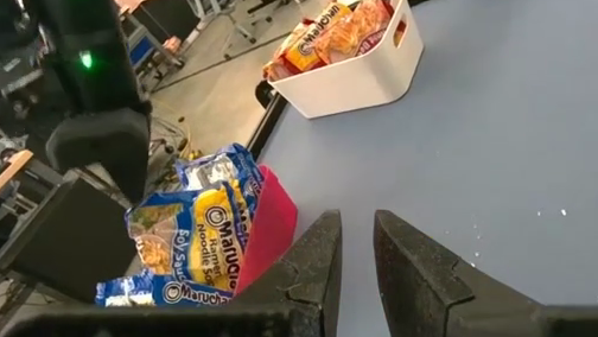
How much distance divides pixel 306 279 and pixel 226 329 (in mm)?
32

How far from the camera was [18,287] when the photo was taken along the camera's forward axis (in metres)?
2.68

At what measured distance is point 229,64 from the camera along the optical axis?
406.9 cm

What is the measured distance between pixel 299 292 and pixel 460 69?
44.7 cm

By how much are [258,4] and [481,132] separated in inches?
186.55

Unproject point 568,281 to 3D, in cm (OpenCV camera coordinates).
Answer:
(17.4, 7.3, 23.8)

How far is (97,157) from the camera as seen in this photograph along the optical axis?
0.27 metres

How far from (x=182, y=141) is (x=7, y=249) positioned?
56.45 inches

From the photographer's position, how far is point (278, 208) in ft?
1.39

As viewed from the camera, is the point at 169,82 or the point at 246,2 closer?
the point at 246,2

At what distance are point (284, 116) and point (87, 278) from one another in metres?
2.19

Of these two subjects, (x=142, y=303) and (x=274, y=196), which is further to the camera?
(x=274, y=196)

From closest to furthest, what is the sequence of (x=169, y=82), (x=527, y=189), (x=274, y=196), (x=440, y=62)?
(x=527, y=189) → (x=274, y=196) → (x=440, y=62) → (x=169, y=82)

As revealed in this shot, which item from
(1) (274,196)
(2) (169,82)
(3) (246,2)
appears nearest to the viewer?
(1) (274,196)

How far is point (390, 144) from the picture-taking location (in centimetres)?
43.1

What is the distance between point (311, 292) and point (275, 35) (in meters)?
3.94

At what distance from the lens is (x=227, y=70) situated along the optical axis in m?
4.00

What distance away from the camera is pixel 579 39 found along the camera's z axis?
358mm

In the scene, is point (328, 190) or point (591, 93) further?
point (328, 190)

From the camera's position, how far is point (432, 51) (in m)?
0.50

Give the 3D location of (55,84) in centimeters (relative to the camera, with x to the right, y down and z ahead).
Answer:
(-18.7, -6.5, 30.4)

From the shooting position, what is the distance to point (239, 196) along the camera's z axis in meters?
0.39

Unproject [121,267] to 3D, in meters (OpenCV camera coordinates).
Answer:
(-1.102, 0.617, 2.470)
